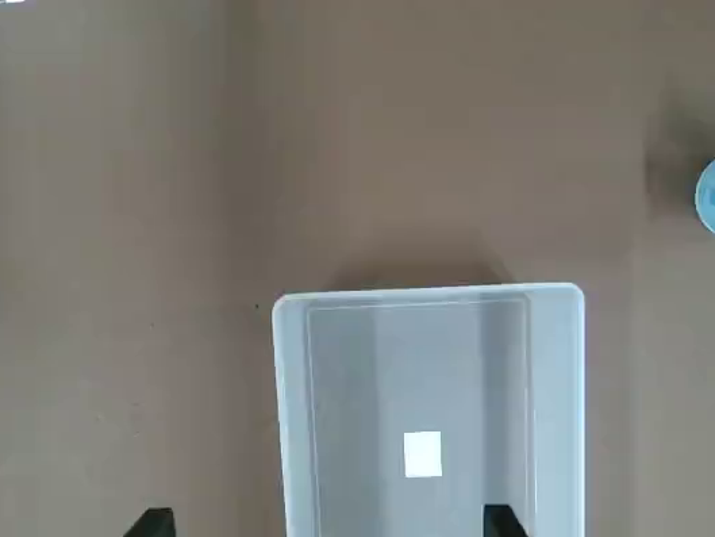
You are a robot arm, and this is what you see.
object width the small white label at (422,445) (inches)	1.3
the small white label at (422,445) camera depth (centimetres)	51.0
